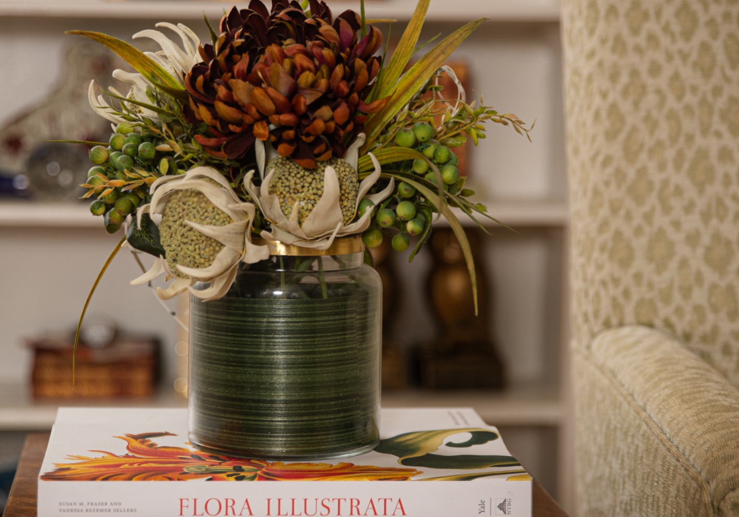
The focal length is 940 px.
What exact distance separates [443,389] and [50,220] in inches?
32.5

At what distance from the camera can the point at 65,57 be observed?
72.2 inches

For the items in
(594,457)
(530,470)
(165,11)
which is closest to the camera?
(594,457)

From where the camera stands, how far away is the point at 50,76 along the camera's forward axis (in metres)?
1.96

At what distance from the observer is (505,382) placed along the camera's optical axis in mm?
1934

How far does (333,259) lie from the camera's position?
2.37 ft

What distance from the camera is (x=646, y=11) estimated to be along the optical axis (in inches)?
45.9

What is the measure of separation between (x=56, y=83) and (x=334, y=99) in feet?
4.57

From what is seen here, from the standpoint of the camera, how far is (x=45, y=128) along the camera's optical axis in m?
1.82

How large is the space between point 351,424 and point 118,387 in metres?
1.20

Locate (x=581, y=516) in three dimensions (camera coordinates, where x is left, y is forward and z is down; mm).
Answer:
(-243, 1103, 296)

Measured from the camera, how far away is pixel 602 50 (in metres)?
1.16

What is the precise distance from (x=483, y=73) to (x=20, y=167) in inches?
38.8

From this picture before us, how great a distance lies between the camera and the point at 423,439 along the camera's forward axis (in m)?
0.79

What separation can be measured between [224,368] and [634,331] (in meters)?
0.58

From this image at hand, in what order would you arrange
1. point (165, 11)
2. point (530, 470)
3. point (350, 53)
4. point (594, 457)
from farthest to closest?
point (530, 470) > point (165, 11) > point (594, 457) > point (350, 53)

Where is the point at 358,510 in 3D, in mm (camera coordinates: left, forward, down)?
(8, 667, 177)

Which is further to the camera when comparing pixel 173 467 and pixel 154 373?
pixel 154 373

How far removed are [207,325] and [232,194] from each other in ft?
0.38

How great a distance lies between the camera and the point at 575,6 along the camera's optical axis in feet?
3.86

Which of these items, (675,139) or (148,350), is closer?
(675,139)

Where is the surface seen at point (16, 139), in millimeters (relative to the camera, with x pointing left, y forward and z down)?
(696, 1832, -234)
